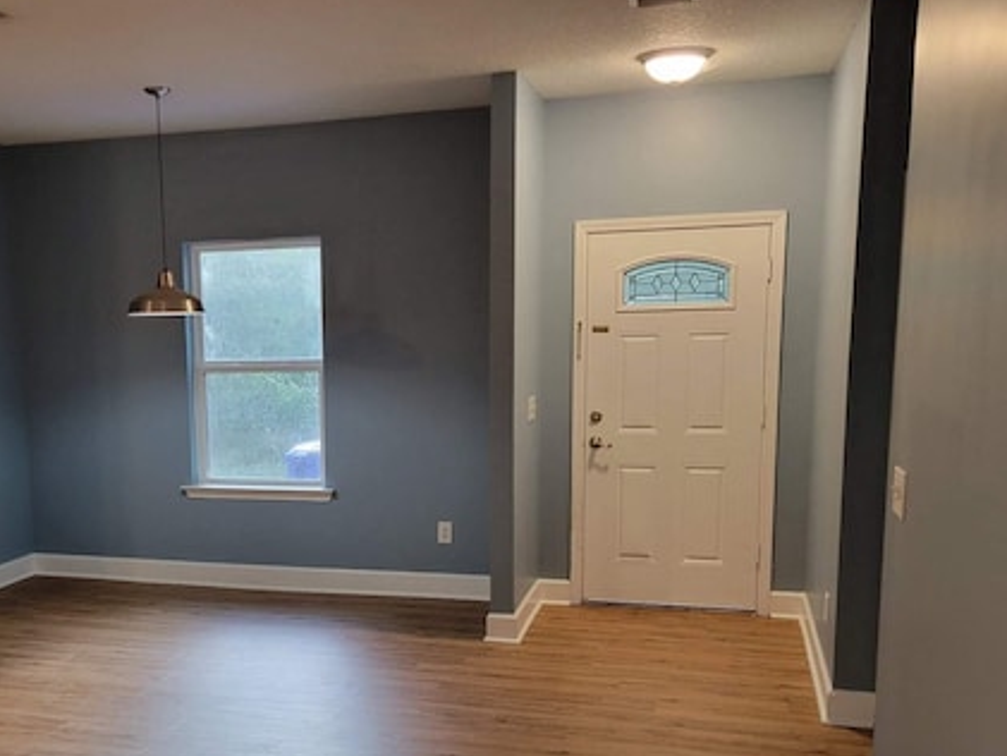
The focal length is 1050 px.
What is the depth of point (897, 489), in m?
2.594
